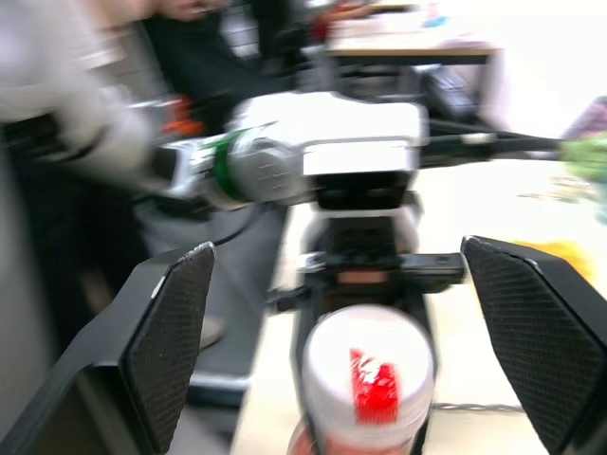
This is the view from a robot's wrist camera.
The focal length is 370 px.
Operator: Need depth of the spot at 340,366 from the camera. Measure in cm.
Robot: 10.6 centimetres
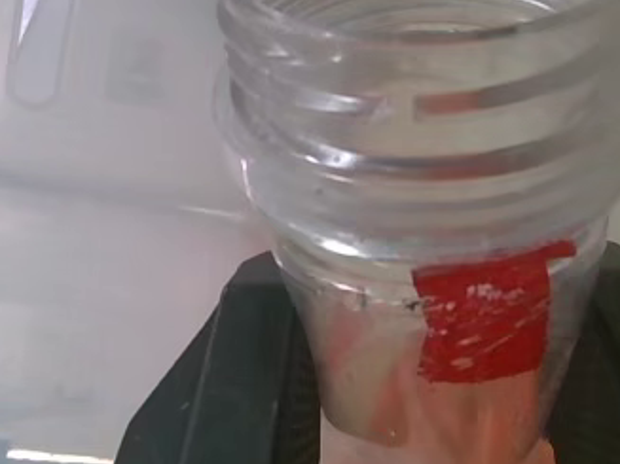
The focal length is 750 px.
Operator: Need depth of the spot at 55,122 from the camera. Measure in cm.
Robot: 44.9 centimetres
